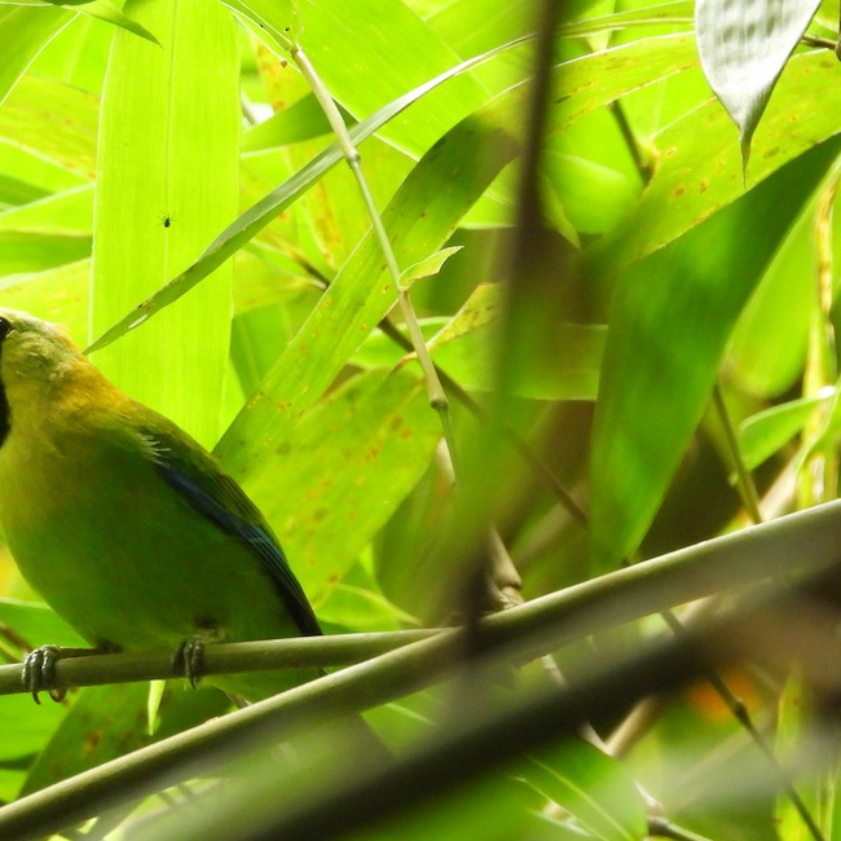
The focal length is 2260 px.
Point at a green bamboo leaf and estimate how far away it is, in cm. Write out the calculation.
Location: (423, 233)
Edges: (218, 452), (656, 38)
Size in pixels = sqrt((656 - 218)^2 + (452 - 38)^2) = 603 px
Actual size ≈ 13.8 cm
Depth = focal length * actual size / size in pixels = 2260 * 13.8 / 603 = 51.7 cm
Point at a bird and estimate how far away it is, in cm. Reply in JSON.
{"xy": [114, 503], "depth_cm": 66.3}
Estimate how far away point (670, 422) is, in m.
0.540
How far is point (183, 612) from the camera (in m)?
0.671
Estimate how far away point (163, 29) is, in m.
0.553
